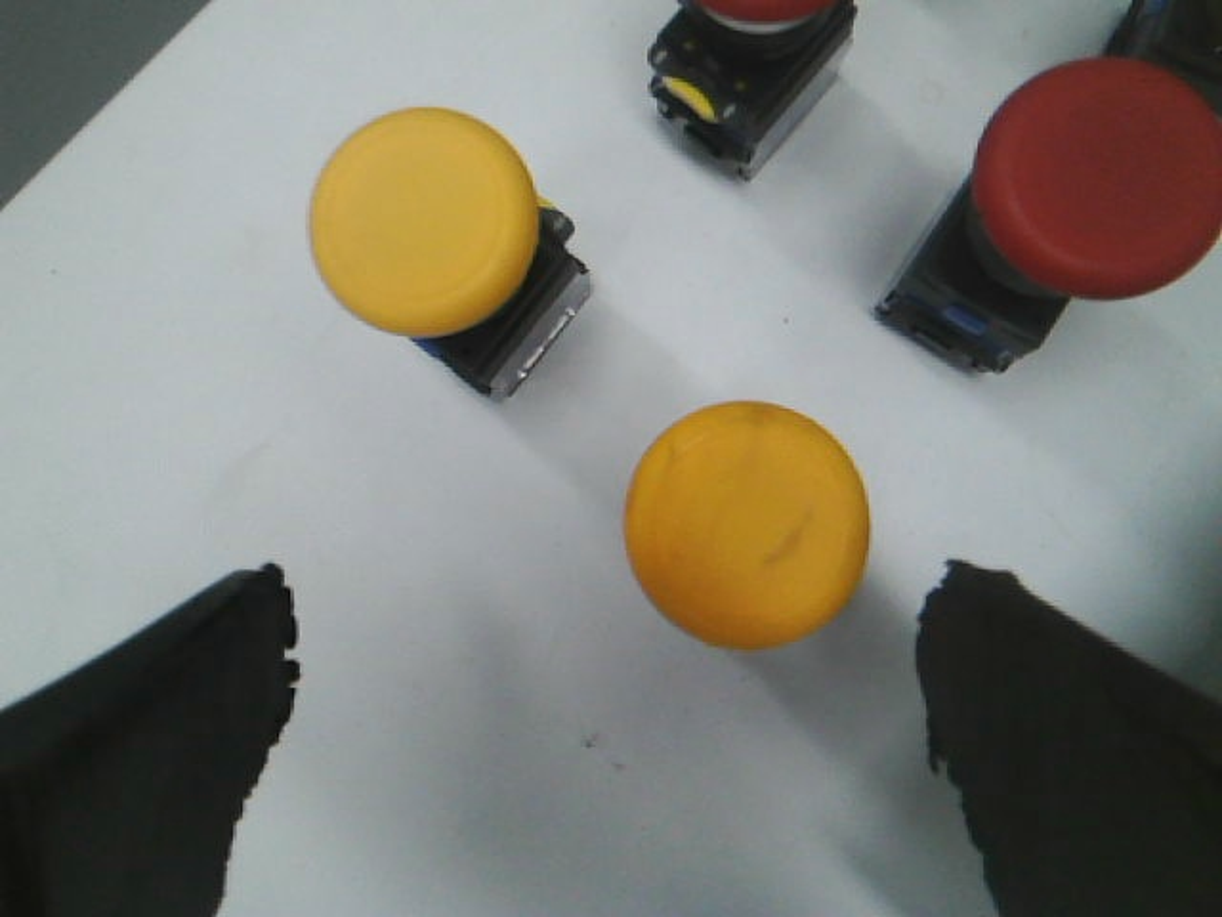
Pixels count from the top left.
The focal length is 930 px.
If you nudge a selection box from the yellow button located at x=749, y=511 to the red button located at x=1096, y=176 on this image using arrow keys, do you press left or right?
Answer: right
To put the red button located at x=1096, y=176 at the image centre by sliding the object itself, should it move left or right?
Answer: left
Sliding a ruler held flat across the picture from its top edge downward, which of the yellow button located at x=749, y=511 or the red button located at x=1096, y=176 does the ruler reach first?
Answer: the red button
